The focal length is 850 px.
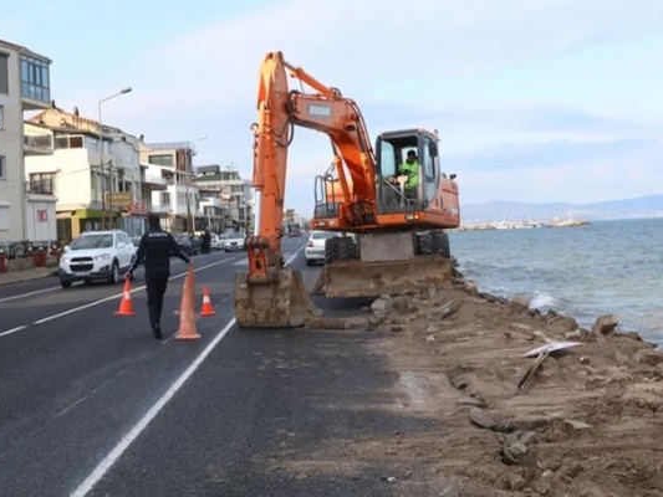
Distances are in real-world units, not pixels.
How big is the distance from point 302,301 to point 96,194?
197ft

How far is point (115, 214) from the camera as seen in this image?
2788 inches

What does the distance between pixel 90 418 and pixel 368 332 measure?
288 inches

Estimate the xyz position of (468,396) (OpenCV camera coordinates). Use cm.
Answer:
(146, 159, 905)

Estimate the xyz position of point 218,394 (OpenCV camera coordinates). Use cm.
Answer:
(-123, 159, 920)

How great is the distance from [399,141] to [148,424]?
45.4ft

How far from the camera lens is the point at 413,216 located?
64.9 feet

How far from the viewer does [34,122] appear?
71.9 meters

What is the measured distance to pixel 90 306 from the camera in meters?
20.0

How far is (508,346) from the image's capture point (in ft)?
39.6

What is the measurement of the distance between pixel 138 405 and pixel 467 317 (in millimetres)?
7665

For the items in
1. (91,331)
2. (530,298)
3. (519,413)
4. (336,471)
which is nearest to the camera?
(336,471)

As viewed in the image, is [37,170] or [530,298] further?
[37,170]

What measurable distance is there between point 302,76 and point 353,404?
33.4 feet

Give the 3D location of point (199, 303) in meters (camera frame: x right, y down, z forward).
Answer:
(-3.13, 1.32, 20.14)

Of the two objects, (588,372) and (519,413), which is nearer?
(519,413)

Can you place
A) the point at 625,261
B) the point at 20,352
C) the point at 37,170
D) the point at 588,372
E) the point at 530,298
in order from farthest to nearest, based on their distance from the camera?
the point at 37,170, the point at 625,261, the point at 530,298, the point at 20,352, the point at 588,372

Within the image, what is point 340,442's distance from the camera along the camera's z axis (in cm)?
716

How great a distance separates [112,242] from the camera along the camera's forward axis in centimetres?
2868

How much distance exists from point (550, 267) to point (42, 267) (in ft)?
95.7

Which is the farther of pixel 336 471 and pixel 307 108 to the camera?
pixel 307 108

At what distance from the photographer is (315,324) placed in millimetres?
15008

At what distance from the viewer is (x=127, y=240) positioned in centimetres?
3083
